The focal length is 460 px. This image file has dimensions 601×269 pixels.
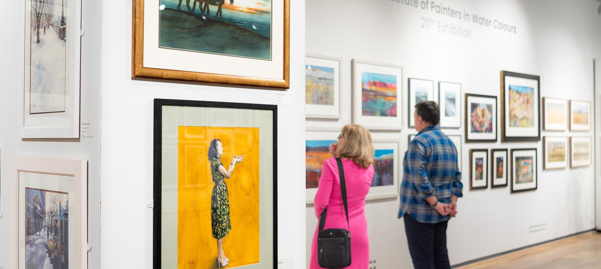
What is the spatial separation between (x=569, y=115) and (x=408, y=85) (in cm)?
384

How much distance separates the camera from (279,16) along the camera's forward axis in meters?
1.59

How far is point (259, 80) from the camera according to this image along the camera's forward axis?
1.53 meters

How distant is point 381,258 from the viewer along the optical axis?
4523 millimetres

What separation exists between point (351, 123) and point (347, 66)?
20.6 inches

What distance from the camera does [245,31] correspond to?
4.94 ft

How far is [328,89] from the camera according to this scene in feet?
13.4

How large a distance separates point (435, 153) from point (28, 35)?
2.81 meters

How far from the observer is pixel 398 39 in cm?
475

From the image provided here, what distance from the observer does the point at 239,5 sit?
1.49m

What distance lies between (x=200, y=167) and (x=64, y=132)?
0.40 metres

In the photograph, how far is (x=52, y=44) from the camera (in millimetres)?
1449

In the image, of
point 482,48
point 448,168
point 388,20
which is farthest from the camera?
point 482,48

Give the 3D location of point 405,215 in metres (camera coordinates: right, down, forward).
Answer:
(0.86, 0.66, 3.74)

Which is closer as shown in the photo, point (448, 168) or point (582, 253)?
point (448, 168)

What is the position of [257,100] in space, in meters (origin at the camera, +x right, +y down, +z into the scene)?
(-0.14, -0.11, 1.55)

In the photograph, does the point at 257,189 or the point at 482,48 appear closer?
the point at 257,189

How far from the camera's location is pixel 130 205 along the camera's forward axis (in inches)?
51.3

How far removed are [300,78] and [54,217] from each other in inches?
36.6

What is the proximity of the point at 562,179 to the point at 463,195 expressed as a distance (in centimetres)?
258

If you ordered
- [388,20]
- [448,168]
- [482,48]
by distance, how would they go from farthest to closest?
[482,48] → [388,20] → [448,168]

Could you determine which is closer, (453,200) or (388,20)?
(453,200)

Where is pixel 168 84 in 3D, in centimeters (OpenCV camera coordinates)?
(-39, -15, 137)
